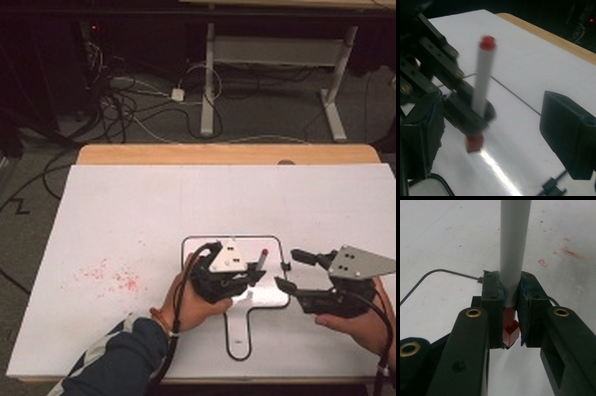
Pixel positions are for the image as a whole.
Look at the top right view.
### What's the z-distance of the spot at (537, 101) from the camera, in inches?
~12.1 inches.

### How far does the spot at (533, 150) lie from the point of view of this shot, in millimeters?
~233 millimeters.

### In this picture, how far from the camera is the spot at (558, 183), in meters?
~0.209 meters.

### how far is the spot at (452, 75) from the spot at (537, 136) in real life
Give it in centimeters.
~14.1 centimeters.

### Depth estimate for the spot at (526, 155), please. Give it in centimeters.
~22.6 centimeters.

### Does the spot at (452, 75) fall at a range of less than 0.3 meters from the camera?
Yes.

